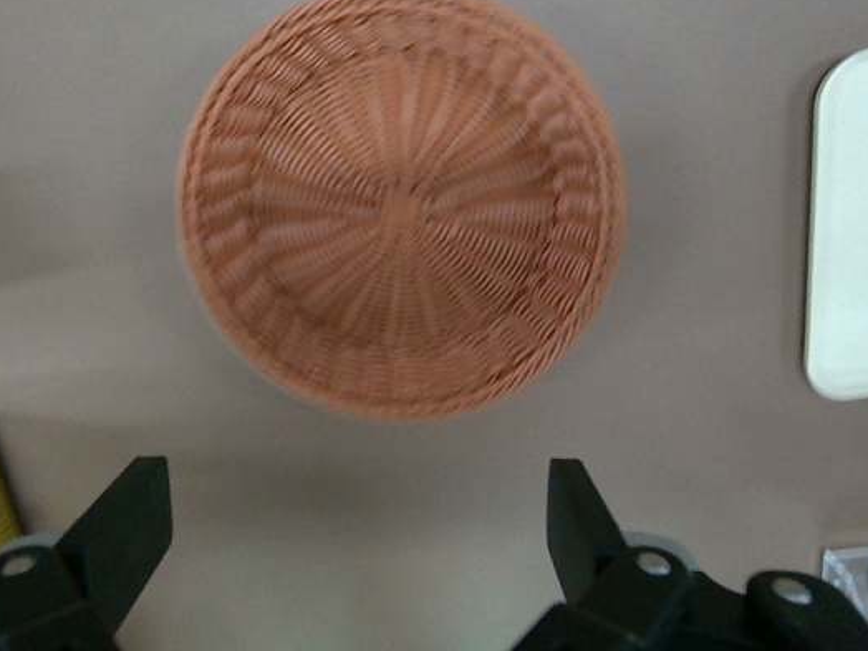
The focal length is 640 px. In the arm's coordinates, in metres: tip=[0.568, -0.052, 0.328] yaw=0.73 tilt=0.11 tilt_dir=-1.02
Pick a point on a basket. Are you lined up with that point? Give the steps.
Basket: at (401, 179)
Where the gripper would land: (400, 218)
Offset right in the picture ≈ 0.001 m
Offset up in the picture ≈ 0.028 m
Picture right, in the arm's axes = (cos(yaw), sin(yaw)) = (cos(0.73), sin(0.73)) = (0.745, 0.667)
Picture up, in the arm's axes = (-sin(yaw), cos(yaw)) = (-0.667, 0.745)
Move = offset right · picture right + offset up · picture up = 0.001 · (0.745, 0.667) + 0.028 · (-0.667, 0.745) = (-0.018, 0.022) m
New position = tip + move = (0.568, -0.052) + (-0.018, 0.022) = (0.550, -0.030) m
Length of the move = √((-0.018)² + 0.022²) = 0.028 m
Lined up (within 0.02 m)? 0.028 ≥ 0.02, so no
